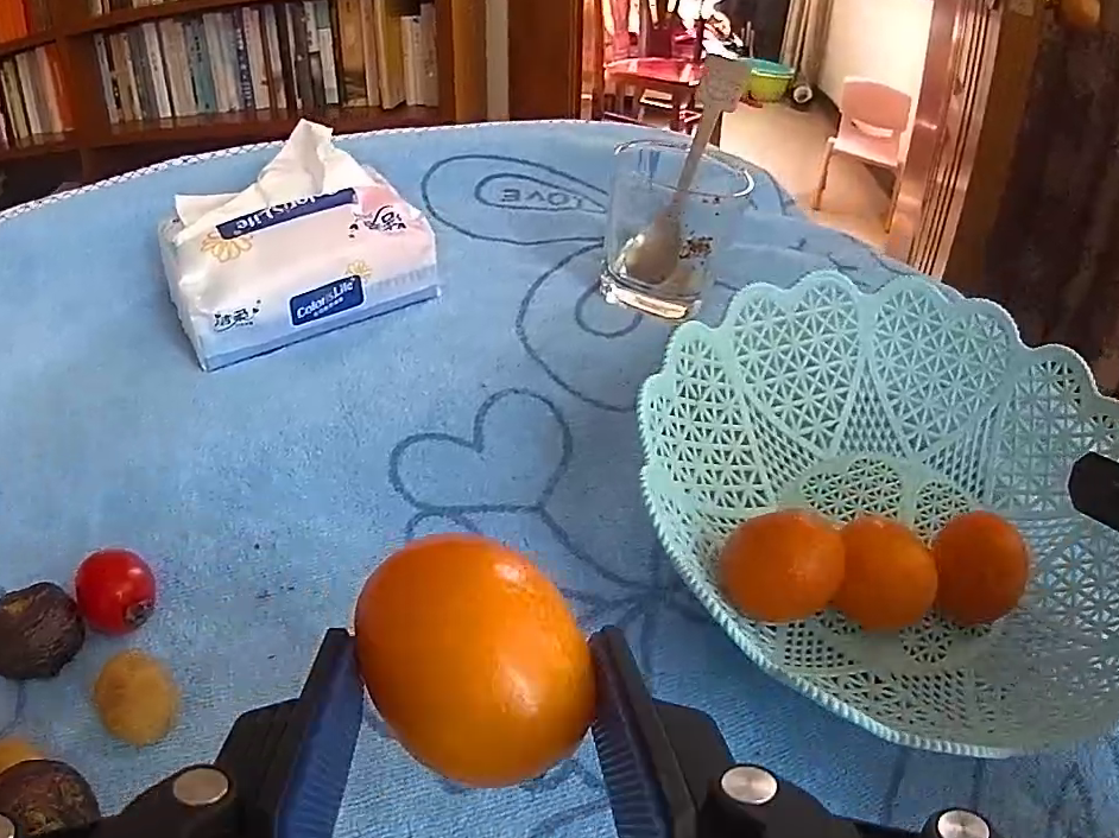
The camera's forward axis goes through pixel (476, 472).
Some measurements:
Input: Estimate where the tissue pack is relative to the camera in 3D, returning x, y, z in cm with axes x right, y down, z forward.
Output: (-7.2, -9.9, 32.6)
